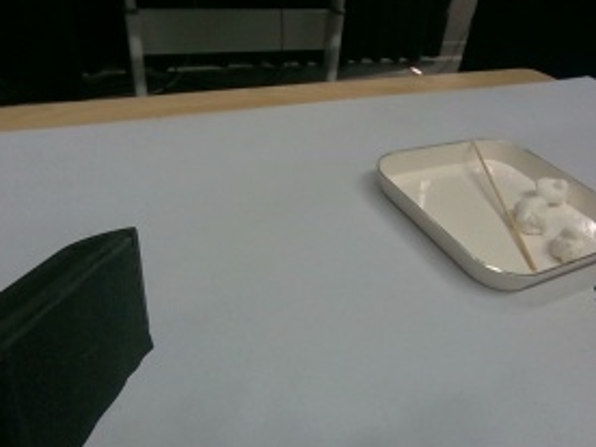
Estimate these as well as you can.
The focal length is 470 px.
[INFO] the tray located at [499, 279] depth value: 26 centimetres
[INFO] point [199, 210] ↔ the tray located at [499, 279] distance: 19 centimetres
[INFO] point [404, 9] camera distance: 241 centimetres
